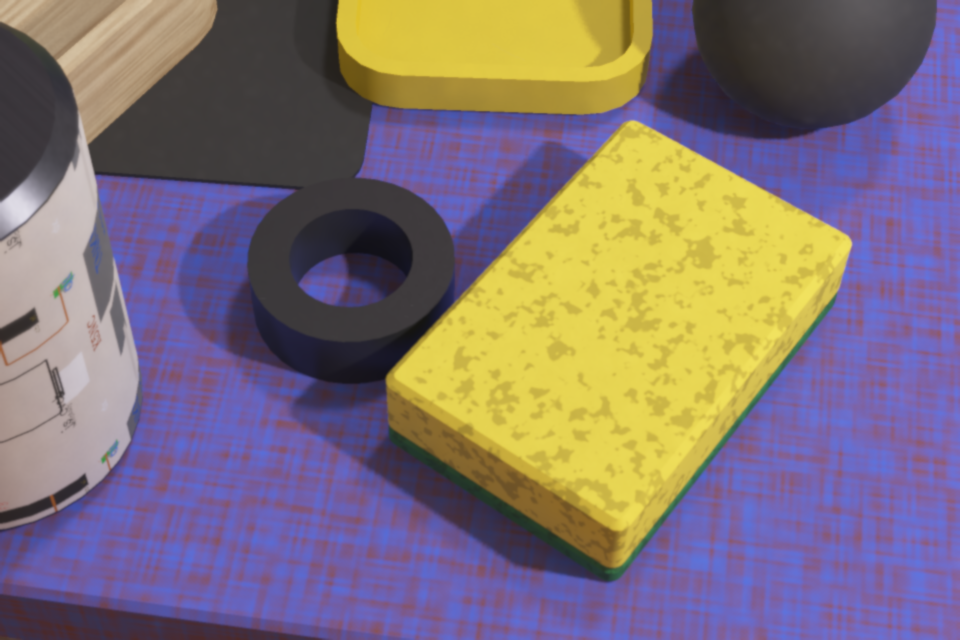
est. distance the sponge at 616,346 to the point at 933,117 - 144 mm
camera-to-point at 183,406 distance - 472 mm
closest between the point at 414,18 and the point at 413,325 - The point at 413,325
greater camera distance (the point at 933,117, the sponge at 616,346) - The point at 933,117
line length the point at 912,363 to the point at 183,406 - 189 mm
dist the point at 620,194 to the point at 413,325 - 65 mm
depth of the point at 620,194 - 479 mm
